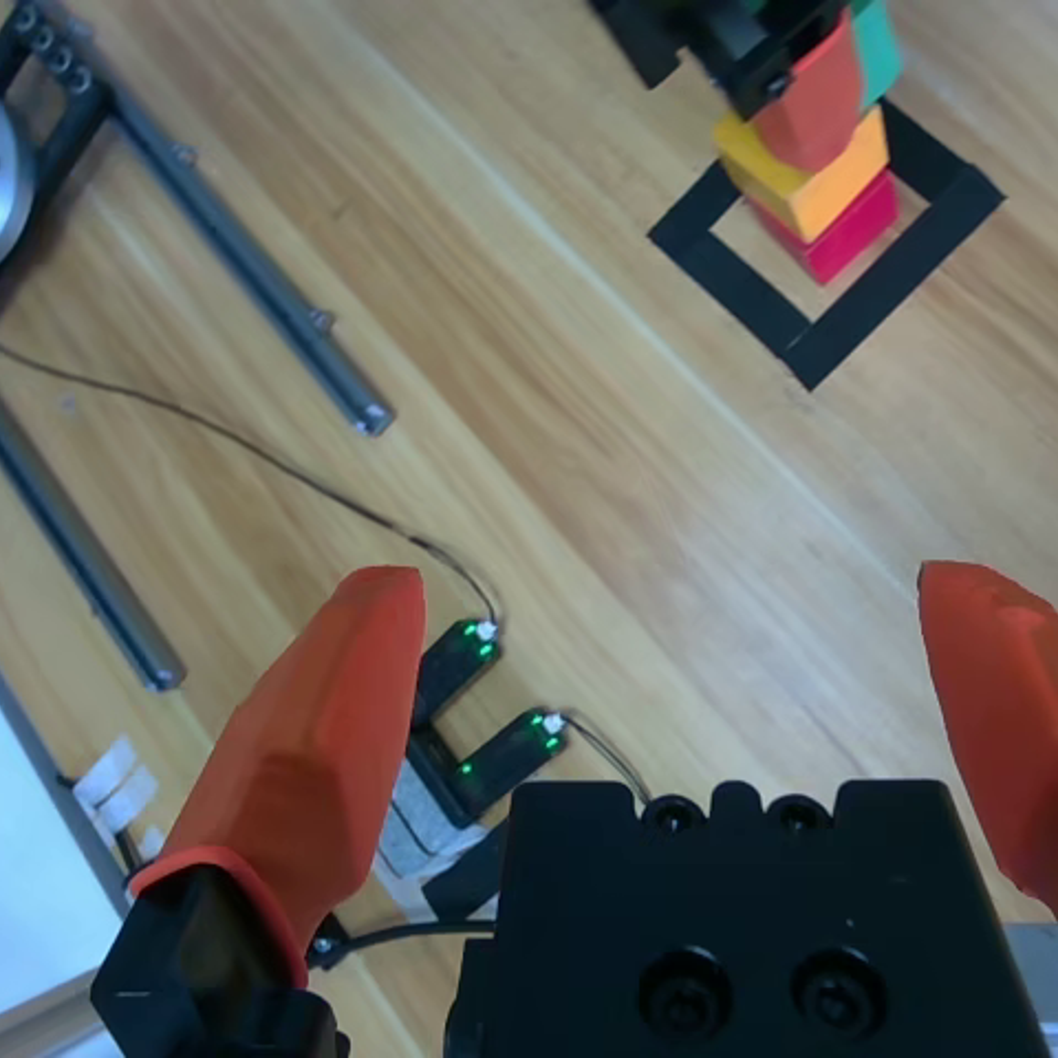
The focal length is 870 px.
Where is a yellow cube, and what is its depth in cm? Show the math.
Location: (803, 199)
Opposite edges: (732, 179), (877, 172)
Apparent size = √((877 - 732)² + (179 - 172)²) = 145 px
Physical size ≈ 5.0 cm
Depth = focal length · physical size / apparent size = 870 · 5.0 / 145 = 30.0 cm
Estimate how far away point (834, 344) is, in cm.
34.7
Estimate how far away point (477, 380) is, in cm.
40.4
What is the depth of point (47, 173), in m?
0.47
